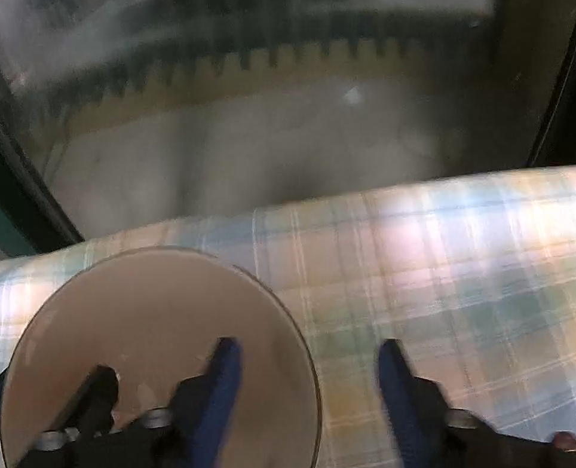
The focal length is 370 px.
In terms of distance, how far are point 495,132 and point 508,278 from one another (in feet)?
1.060

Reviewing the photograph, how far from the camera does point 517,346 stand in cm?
16.4

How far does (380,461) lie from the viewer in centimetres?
14.0

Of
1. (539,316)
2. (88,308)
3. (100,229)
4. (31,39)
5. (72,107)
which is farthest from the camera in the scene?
(100,229)

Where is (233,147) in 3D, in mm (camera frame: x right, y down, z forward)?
(-64, -100, 418)

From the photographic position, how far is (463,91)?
375 millimetres

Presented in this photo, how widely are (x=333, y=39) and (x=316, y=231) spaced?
0.722 feet

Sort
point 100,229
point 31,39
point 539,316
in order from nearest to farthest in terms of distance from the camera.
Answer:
point 539,316
point 31,39
point 100,229

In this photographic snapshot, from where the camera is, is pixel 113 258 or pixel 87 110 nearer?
pixel 113 258

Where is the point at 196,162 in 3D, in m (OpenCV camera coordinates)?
(-0.110, -0.086, 0.428)

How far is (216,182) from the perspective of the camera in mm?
456

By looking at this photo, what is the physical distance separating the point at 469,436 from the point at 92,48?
0.398 metres

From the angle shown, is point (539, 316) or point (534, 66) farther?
point (534, 66)

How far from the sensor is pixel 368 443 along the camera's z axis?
0.147 m

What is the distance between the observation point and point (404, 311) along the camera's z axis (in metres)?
0.186

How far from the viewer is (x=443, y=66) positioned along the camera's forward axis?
34.9 centimetres

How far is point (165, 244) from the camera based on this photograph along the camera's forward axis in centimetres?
22.1

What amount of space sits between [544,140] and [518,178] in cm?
29.5

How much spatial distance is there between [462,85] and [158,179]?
384 millimetres

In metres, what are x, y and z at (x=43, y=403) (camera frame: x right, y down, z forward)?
(-0.099, 0.065, 0.112)

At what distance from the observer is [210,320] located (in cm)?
13.6

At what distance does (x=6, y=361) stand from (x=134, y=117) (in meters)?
0.281

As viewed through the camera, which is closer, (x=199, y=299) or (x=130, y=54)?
(x=199, y=299)
